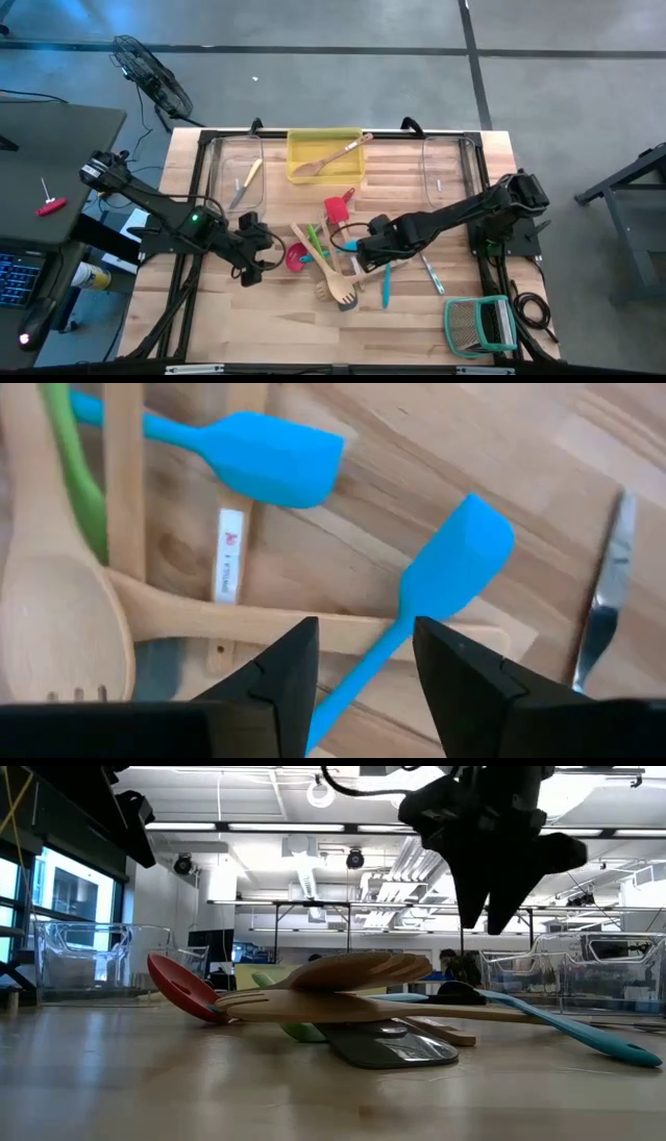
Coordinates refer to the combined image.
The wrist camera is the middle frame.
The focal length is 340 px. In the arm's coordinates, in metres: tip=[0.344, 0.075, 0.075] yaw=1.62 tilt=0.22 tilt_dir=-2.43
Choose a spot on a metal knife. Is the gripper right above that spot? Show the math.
Metal knife: pixel (609, 581)
Where the gripper would land: (378, 577)
Error right in the picture ~ 0.125 m
Error up in the picture ~ 0.000 m
Picture right, in the arm's axes = (cos(yaw), sin(yaw)) = (cos(1.62), sin(1.62)) = (-0.049, 0.999)
Picture up, in the arm's axes = (-sin(yaw), cos(yaw)) = (-0.999, -0.049)
Move = error right * picture right + error up * picture up = 0.125 * (-0.049, 0.999) + 0.000 * (-0.999, -0.049) = (-0.006, 0.125) m
New position = tip + move = (0.344, 0.075) + (-0.006, 0.125) = (0.338, 0.200) m
Length of the move = sqrt((-0.006)**2 + 0.125**2) = 0.125 m
Lined up (within 0.02 m)? 0.125 >= 0.02, so no
